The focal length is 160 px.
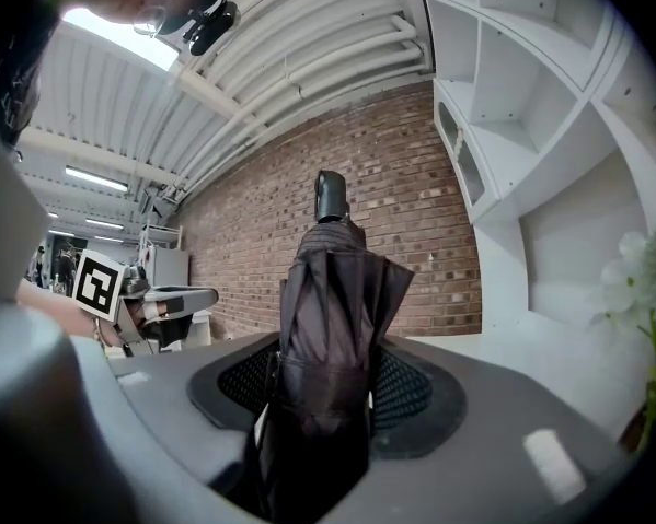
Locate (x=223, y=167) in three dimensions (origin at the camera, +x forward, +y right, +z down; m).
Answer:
(1.749, -1.354, -1.212)

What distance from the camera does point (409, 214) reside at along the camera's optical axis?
2.735 feet

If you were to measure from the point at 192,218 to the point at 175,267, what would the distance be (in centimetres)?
88.5

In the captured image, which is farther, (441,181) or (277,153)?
(277,153)

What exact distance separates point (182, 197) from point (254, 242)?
2.184 m

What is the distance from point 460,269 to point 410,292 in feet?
0.933

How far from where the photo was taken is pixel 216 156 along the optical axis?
4.845 feet

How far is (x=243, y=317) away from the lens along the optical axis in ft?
4.669

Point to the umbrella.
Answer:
(330, 307)

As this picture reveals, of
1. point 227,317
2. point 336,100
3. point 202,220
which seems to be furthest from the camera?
point 202,220

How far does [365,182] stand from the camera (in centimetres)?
95.3

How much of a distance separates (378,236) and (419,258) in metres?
0.256

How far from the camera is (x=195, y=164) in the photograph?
152.0 centimetres

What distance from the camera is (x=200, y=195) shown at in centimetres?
215.0

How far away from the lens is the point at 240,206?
60.68 inches

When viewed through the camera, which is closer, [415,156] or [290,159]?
[415,156]

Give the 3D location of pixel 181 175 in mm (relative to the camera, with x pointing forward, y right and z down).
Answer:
(1674, -2052, -1185)

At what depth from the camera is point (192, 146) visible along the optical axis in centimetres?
152.8
